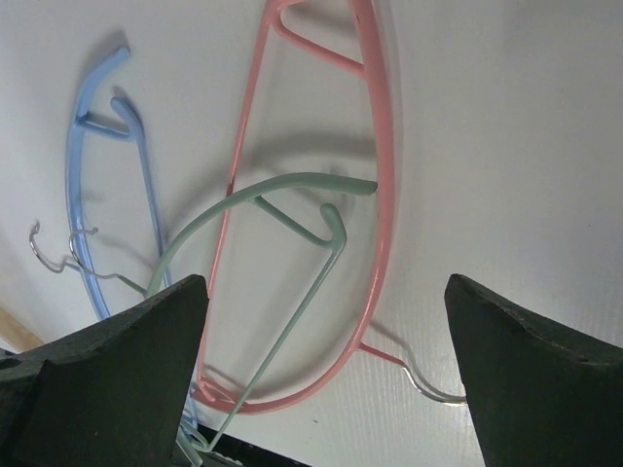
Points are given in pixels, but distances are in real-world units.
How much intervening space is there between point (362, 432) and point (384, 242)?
0.179 meters

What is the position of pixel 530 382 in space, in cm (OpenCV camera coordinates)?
(4.6, 3.1, 8.6)

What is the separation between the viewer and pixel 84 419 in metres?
0.076

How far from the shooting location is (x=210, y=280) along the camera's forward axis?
318mm

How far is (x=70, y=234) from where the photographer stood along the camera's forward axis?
386 millimetres

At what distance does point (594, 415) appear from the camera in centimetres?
6.4

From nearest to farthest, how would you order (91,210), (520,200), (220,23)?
(520,200)
(220,23)
(91,210)

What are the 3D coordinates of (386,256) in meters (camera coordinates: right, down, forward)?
(0.042, 0.013, 0.231)

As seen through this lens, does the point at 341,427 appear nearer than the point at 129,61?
No

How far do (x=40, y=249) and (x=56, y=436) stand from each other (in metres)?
0.440

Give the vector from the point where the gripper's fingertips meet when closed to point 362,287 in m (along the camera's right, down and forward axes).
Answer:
(0.026, 0.016, 0.104)

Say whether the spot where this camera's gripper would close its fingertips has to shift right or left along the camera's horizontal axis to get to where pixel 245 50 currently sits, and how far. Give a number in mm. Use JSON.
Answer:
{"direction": "left", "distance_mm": 39}

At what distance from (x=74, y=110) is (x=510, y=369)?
12.35 inches

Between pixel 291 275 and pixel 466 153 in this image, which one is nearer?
pixel 466 153

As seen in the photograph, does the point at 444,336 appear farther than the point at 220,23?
Yes

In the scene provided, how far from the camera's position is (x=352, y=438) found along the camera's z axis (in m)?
0.334

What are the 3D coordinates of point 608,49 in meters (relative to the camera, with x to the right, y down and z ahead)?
(0.107, -0.066, 0.145)

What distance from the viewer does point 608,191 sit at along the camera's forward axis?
0.542ft

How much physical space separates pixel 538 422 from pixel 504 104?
0.132m

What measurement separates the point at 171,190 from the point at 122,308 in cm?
18.1

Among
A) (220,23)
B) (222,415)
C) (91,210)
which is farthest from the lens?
(222,415)

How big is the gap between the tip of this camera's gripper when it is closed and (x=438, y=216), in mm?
87

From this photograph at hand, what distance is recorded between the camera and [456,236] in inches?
8.19

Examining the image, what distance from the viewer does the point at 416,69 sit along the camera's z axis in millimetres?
180

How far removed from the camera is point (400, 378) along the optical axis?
0.904 feet

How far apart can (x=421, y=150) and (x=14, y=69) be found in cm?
30.8

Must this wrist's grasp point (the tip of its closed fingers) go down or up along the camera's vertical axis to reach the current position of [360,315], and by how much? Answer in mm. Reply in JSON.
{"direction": "down", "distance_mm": 35}
